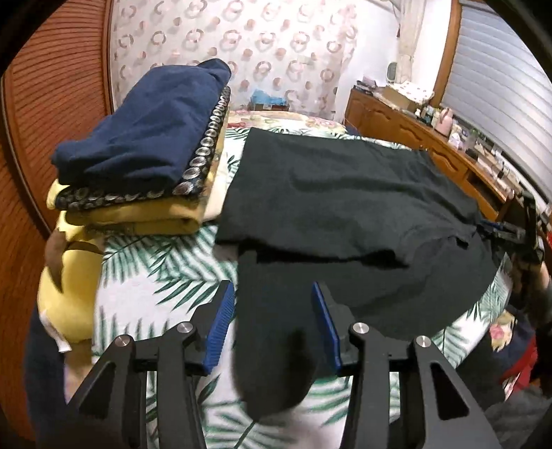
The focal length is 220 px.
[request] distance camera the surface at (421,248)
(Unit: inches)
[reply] 8.8 inches
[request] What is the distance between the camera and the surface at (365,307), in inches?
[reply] 6.3 inches
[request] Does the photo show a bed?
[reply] yes
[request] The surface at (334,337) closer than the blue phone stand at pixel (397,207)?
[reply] I don't see a blue phone stand.
